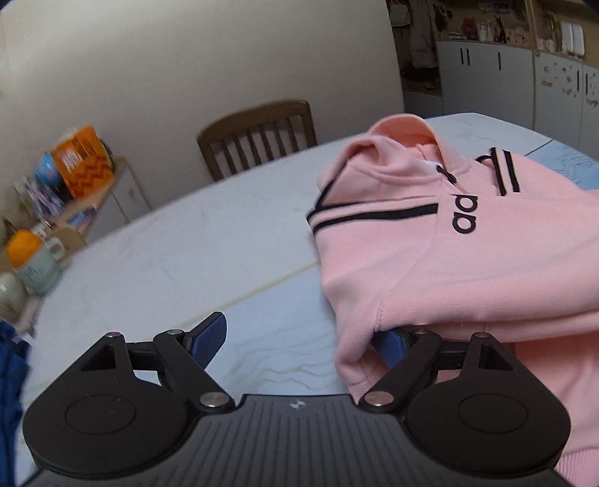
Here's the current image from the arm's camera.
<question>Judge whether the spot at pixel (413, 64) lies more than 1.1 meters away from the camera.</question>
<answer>yes</answer>
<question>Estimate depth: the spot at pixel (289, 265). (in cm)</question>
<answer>approx. 28.3 centimeters</answer>
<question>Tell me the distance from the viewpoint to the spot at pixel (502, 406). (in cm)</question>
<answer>approx. 4.7 centimeters</answer>
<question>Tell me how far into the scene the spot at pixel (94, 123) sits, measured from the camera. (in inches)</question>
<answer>approx. 30.5 inches</answer>
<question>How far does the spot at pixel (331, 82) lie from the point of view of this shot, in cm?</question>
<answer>approx. 102.9 centimeters</answer>
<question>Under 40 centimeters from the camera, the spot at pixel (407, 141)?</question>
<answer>yes</answer>
